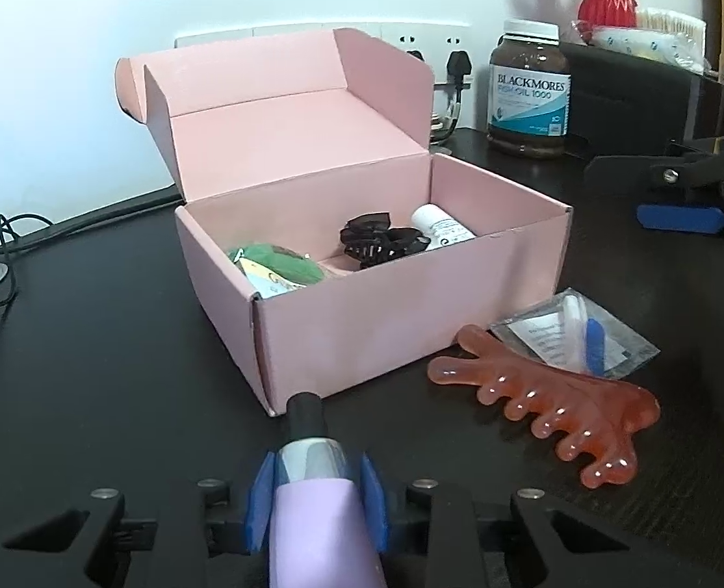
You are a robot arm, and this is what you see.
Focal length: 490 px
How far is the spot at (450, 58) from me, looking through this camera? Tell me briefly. I'd estimate 63.0 cm.
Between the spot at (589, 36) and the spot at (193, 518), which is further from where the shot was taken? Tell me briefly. The spot at (589, 36) sits farther back.
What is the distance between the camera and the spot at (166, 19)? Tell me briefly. The spot at (166, 19) sits about 41.8 cm away.
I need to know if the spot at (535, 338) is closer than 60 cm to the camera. yes
